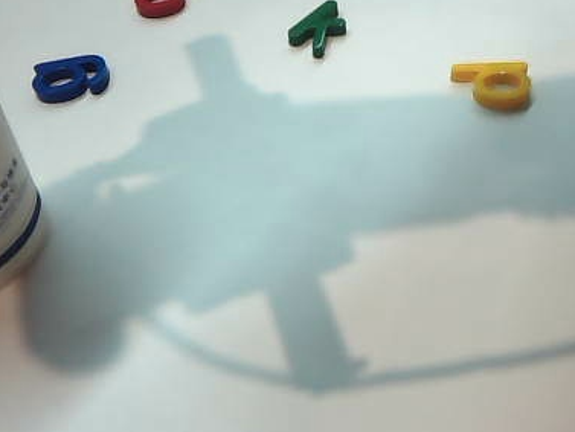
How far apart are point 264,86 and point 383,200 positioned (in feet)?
0.270

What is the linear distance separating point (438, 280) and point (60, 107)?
0.180 meters

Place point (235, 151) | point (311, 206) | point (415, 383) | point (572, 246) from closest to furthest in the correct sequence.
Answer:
1. point (415, 383)
2. point (572, 246)
3. point (311, 206)
4. point (235, 151)

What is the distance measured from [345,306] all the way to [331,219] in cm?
3.7

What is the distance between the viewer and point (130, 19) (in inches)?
13.42

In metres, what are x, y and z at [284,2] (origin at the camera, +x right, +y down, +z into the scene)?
(-0.001, -0.104, 0.336)

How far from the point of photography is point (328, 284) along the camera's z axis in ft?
0.778

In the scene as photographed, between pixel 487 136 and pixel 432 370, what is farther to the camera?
pixel 487 136

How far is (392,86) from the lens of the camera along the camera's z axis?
0.292 m

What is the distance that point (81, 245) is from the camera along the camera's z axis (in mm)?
261

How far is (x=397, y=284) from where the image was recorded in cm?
23.3

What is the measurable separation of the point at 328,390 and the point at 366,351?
0.68 inches

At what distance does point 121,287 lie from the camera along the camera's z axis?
0.813 ft

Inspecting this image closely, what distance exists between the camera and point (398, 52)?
0.304m

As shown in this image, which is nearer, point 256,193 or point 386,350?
point 386,350

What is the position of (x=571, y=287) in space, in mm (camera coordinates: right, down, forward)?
(94, 24, 224)

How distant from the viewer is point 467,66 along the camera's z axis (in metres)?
0.286

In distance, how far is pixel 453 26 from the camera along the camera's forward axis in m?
0.310

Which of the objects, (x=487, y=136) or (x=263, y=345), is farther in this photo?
(x=487, y=136)

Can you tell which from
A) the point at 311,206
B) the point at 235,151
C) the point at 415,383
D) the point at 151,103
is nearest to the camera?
the point at 415,383

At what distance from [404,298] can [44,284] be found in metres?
0.126

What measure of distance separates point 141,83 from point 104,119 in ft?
0.081

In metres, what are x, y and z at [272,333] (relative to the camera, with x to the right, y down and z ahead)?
(-0.005, 0.038, 0.229)
